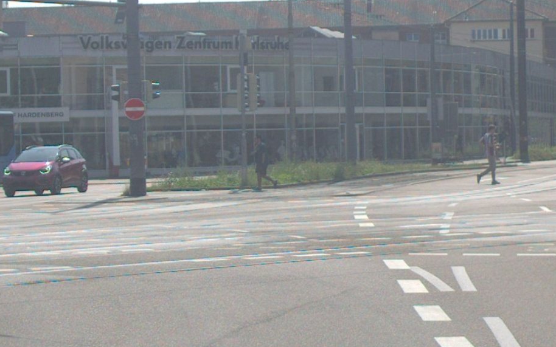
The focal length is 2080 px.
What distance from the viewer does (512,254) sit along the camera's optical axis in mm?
26451

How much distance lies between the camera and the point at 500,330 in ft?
57.0

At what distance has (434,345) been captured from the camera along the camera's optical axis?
53.9ft

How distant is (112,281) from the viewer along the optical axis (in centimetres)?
2275

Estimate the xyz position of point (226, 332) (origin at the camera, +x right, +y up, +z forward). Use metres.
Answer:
(-0.43, -1.32, 17.45)

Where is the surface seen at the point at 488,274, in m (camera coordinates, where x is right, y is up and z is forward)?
(2.36, -1.13, 23.45)

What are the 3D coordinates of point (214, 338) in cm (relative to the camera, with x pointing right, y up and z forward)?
(-52, -133, 1692)

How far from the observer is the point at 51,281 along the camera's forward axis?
22.6m

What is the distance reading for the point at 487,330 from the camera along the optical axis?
57.3ft

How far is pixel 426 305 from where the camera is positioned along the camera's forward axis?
1992cm

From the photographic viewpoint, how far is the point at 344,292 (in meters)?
21.3

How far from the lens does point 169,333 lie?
17.2m
